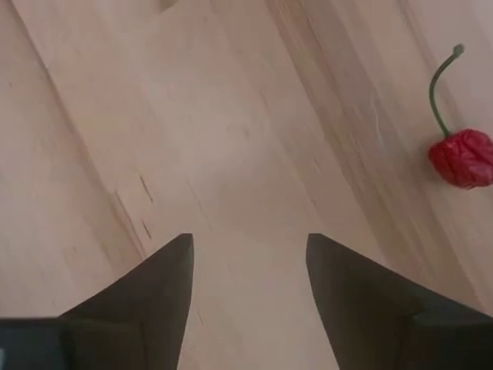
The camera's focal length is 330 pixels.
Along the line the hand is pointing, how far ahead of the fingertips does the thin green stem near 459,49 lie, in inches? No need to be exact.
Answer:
About 2 inches
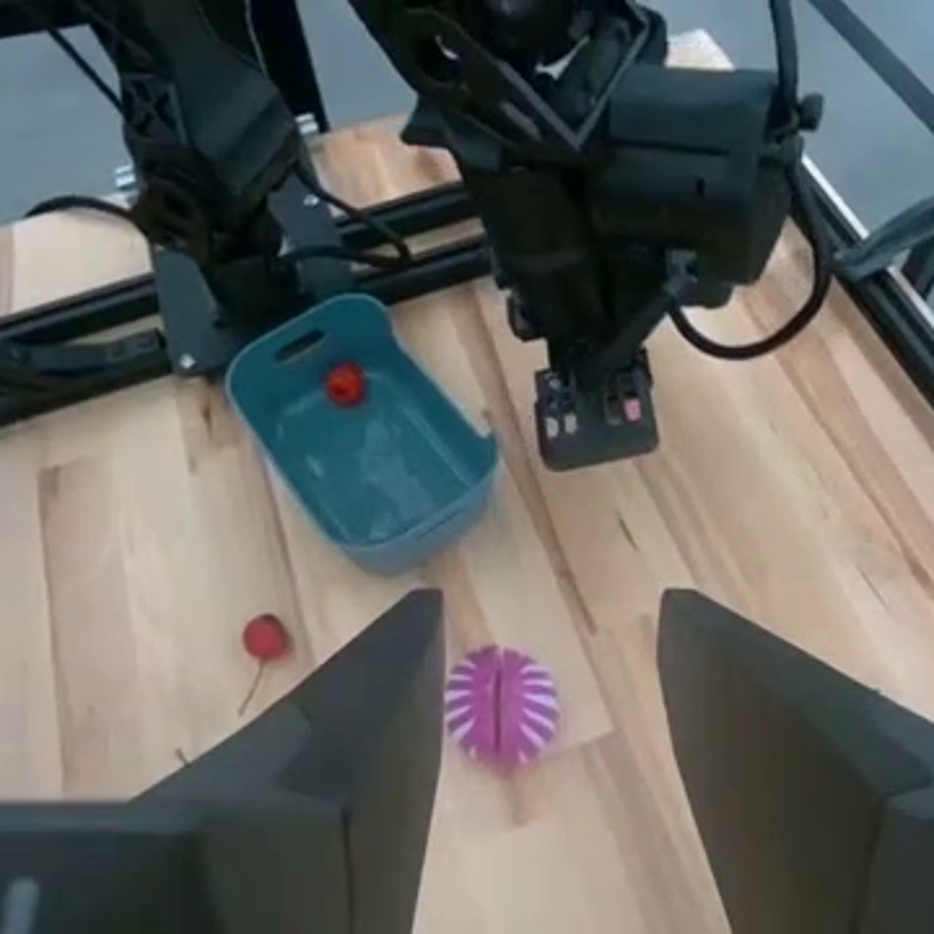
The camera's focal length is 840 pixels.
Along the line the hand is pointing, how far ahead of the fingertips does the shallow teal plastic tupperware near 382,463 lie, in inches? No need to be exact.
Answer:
About 15 inches
